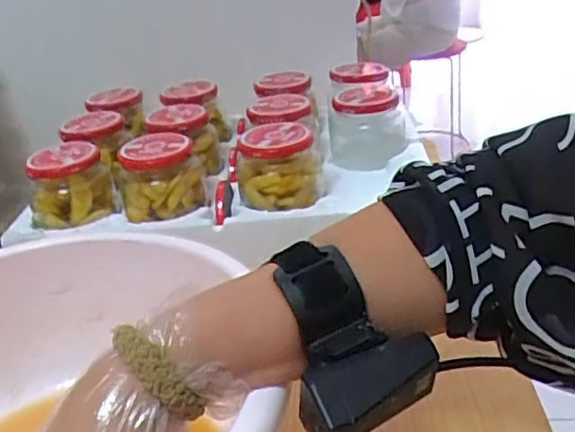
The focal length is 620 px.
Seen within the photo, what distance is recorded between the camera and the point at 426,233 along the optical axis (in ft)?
1.032

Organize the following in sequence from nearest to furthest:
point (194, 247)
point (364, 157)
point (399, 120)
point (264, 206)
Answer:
point (194, 247) < point (264, 206) < point (399, 120) < point (364, 157)

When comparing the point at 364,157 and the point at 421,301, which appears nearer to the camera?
the point at 421,301

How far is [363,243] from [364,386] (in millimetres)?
71

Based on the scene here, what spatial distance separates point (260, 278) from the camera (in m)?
0.309

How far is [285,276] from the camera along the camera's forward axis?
304mm

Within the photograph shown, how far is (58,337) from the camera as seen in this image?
0.499 metres

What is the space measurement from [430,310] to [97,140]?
0.468 metres

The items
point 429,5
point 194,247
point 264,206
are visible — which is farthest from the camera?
point 429,5

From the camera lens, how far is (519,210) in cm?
31.1

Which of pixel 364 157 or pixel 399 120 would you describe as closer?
pixel 399 120

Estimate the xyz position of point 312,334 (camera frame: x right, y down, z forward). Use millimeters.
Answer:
(12, 58, 302)

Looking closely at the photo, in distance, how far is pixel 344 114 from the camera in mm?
678

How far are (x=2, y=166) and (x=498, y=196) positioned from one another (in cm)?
68.7

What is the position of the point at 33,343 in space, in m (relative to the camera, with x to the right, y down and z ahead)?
(-0.202, 0.102, 0.494)

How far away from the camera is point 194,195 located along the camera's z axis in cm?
61.0

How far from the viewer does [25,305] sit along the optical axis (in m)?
0.477

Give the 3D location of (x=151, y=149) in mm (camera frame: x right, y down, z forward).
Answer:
(-130, -64, 594)

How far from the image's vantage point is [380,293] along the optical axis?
0.310 metres

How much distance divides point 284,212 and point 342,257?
274 mm

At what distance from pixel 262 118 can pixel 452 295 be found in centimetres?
38.6

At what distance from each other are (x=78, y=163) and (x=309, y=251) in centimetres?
34.2

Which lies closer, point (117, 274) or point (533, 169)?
point (533, 169)
